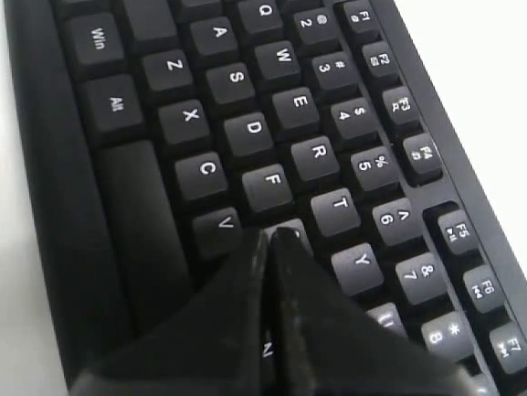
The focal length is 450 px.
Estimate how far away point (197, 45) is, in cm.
15.7
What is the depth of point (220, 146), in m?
0.15
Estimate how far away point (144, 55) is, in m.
0.15
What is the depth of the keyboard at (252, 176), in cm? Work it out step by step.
Real span ≈ 15.2 cm
Edge pixels: (27, 176), (475, 176)
Apparent span = 475 - 27 = 448 px
Distance = focal length × real span / apparent span = 450 × 15.2 / 448 = 15.3 cm
